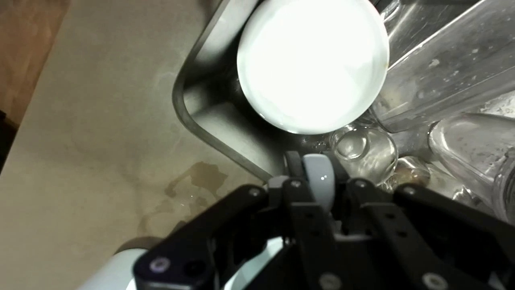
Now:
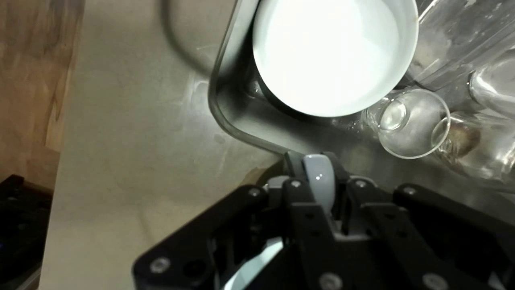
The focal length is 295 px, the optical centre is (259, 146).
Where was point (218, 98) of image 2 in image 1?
[188, 90]
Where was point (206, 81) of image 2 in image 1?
[175, 72]
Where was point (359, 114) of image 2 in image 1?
[326, 136]
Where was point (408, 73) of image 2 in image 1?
[373, 110]
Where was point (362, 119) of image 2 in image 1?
[327, 141]
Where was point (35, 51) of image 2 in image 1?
out of view
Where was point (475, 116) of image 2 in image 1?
[426, 165]
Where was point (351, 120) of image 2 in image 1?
[317, 140]
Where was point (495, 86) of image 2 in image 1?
[447, 142]
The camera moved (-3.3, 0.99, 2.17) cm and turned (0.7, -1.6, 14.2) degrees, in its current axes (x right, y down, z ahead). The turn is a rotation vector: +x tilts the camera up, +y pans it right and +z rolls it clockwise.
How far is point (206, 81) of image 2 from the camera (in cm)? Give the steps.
Same point in image 1: (175, 72)
Lens distortion: small
With the camera's turn undone = (175, 72) rotated by (-0.7, 1.6, -14.2) degrees = (169, 98)
Disparity in x = 169 - 206 = -37 px
Pixels from centre = 169 - 259 = -90 px
Depth = (focal length * move right - pixels from centre * move ahead) / disparity = (295 * (-3.3) - (-90) * 2.17) / (-37) = (-973.5 - (-195.3)) / (-37) = -778.2 / (-37) = 21.0 cm
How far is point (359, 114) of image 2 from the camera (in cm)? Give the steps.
Same point in image 1: (326, 136)
Lens distortion: small
With the camera's turn undone = (326, 136) rotated by (-0.7, 1.6, -14.2) degrees = (330, 122)
Disparity in x = 330 - 359 = -29 px
Pixels from centre = 330 - 259 = 71 px
Depth = (focal length * move right - pixels from centre * move ahead) / disparity = (295 * (-3.3) - 71 * 2.17) / (-29) = (-973.5 - 154.07) / (-29) = -1127.57 / (-29) = 38.9 cm
